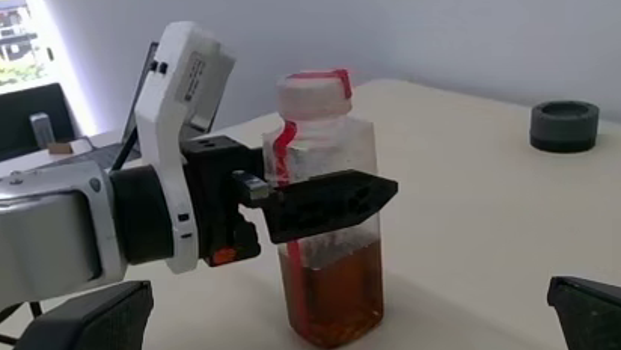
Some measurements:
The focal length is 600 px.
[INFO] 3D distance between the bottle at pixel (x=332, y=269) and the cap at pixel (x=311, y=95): 9.9 centimeters
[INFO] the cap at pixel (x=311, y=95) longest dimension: 3.8 centimeters
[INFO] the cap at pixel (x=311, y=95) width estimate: 2.4 centimeters
